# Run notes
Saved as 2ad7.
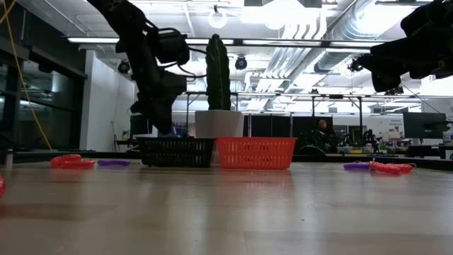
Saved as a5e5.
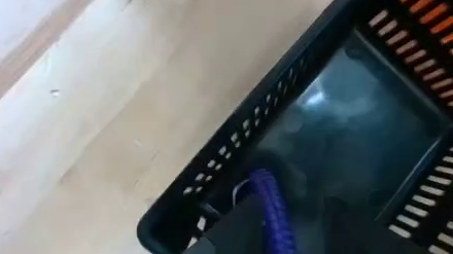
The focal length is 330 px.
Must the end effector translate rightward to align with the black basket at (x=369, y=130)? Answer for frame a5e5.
Yes
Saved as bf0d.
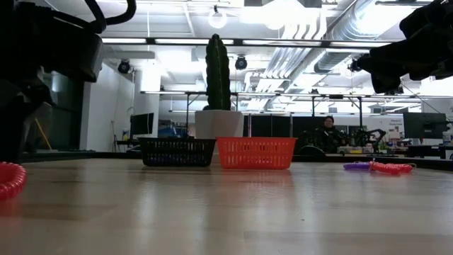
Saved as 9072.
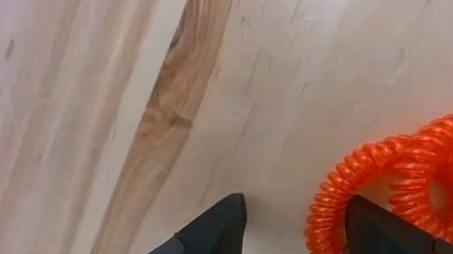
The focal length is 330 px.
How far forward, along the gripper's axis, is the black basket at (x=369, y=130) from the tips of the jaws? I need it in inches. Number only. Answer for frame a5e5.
2.8
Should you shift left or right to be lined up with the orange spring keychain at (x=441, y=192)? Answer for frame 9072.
right
